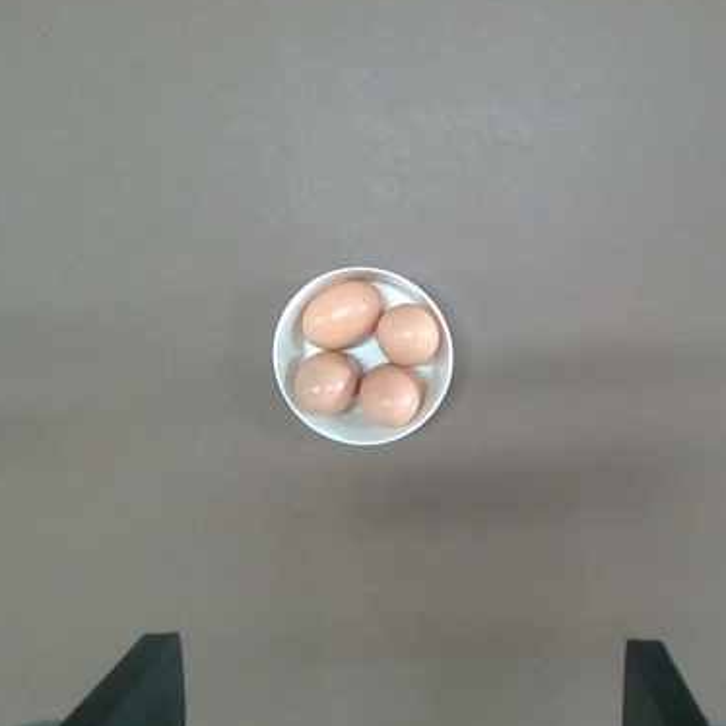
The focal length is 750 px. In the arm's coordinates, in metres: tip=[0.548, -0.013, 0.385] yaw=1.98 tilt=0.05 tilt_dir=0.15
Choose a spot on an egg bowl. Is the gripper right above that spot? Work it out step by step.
Egg bowl: pixel (350, 428)
Going straight down, the gripper lands at: (446, 387)
Error right in the picture ≈ -0.066 m
Error up in the picture ≈ -0.029 m
Picture right, in the arm's axes = (cos(yaw), sin(yaw)) = (cos(1.98), sin(1.98)) = (-0.398, 0.917)
Picture up, in the arm's axes = (-sin(yaw), cos(yaw)) = (-0.917, -0.398)
Move = error right × picture right + error up × picture up = -0.066 × (-0.398, 0.917) + (-0.029) × (-0.917, -0.398) = (0.053, -0.049) m
New position = tip + move = (0.548, -0.013) + (0.053, -0.049) = (0.601, -0.062) m
Length of the move = √(0.053² + (-0.049)²) = 0.072 m
Lined up (within 0.02 m)? 0.072 ≥ 0.02, so no
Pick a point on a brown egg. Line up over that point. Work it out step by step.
Brown egg: pixel (342, 315)
Going straight down, the gripper lands at: (446, 387)
Error right in the picture ≈ -0.068 m
Error up in the picture ≈ 0.048 m
Picture right, in the arm's axes = (cos(yaw), sin(yaw)) = (cos(1.98), sin(1.98)) = (-0.398, 0.917)
Picture up, in the arm's axes = (-sin(yaw), cos(yaw)) = (-0.917, -0.398)
Move = error right × picture right + error up × picture up = -0.068 × (-0.398, 0.917) + 0.048 × (-0.917, -0.398) = (-0.017, -0.081) m
New position = tip + move = (0.548, -0.013) + (-0.017, -0.081) = (0.531, -0.094) m
Length of the move = √((-0.017)² + (-0.081)²) = 0.083 m
Lined up before moving (within 0.02 m)? 0.083 ≥ 0.02, so no
